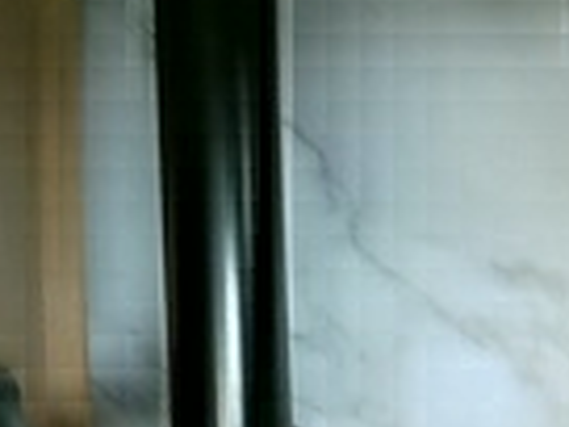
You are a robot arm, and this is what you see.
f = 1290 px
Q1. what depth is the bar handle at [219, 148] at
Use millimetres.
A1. The depth is 216 mm.

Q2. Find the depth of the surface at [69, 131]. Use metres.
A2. It's roughly 0.301 m from the lens.

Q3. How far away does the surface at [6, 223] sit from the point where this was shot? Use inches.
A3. Maybe 10.1 in.

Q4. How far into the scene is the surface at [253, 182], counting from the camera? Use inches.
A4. I'd estimate 8.6 in.

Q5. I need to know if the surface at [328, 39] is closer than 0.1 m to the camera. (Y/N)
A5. N.

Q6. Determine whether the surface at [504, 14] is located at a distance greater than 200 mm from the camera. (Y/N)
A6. Y.

